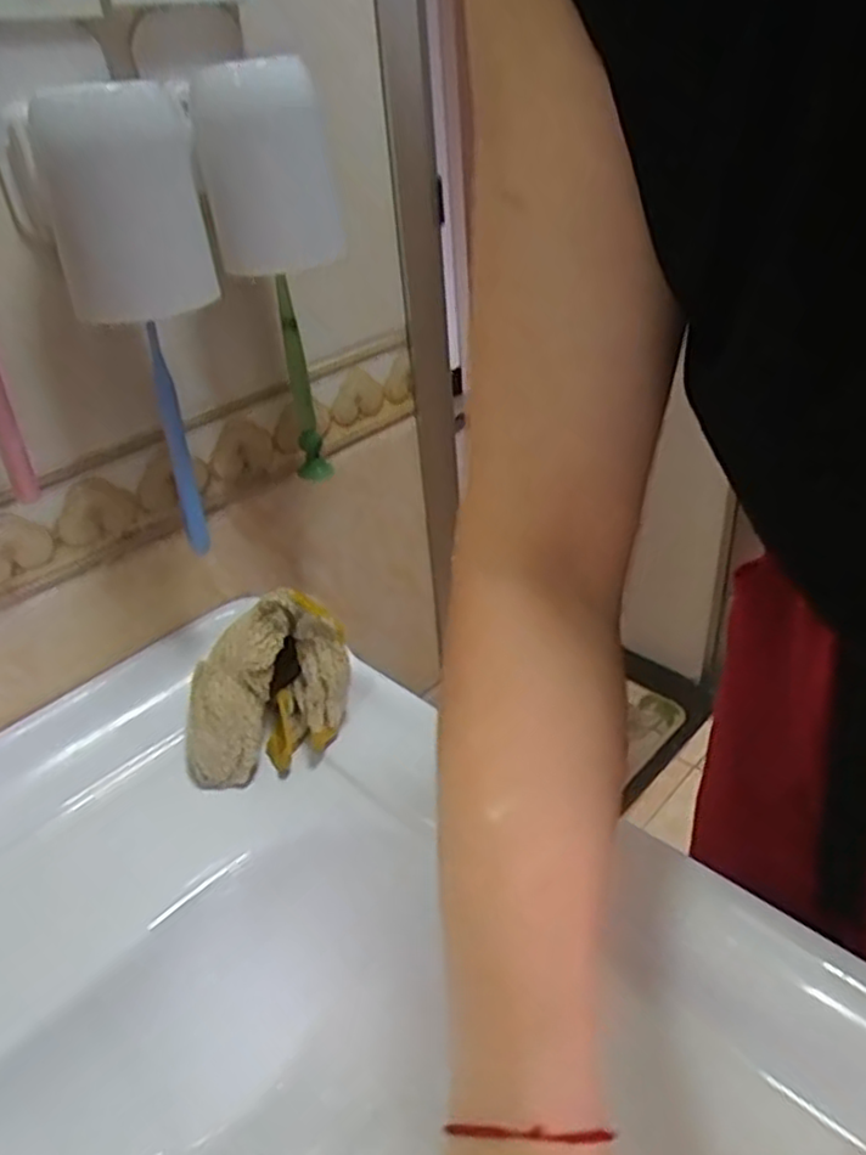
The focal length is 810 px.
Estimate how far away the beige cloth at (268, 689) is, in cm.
49.9
